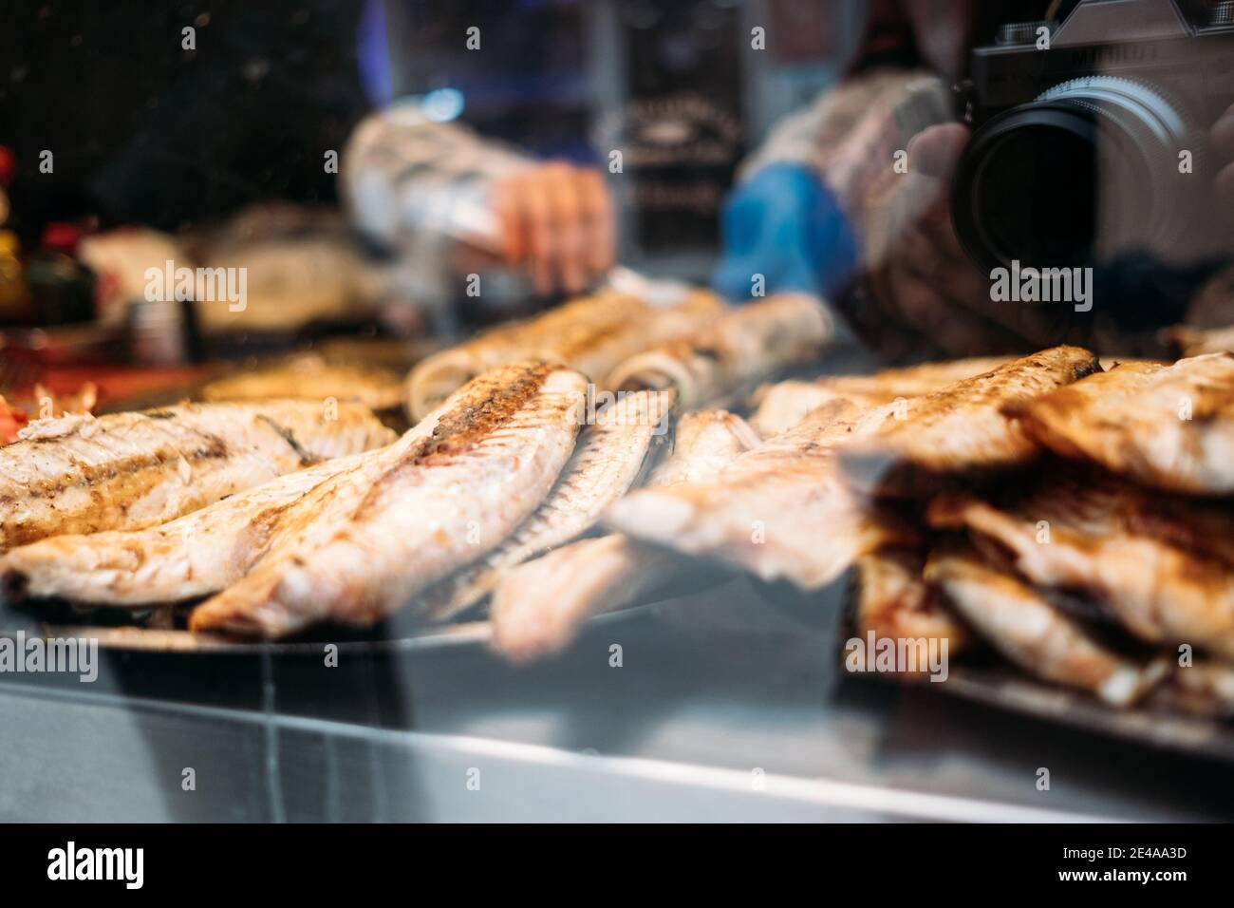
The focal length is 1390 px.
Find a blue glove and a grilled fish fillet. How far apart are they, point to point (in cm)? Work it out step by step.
Blue glove: at (784, 235), depth ≈ 110.4 cm
Grilled fish fillet: at (415, 508), depth ≈ 63.4 cm
Difference across the image ≈ 30.0 cm
Depth difference = 110.4 - 63.4 = 47.0 cm
Total distance = sqrt(difference across the image^2 + depth difference^2) = sqrt(30.0^2 + 47.0^2) = 55.8 cm
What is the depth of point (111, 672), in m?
0.651
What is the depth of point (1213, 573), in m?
0.565
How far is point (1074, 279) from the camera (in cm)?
69.0
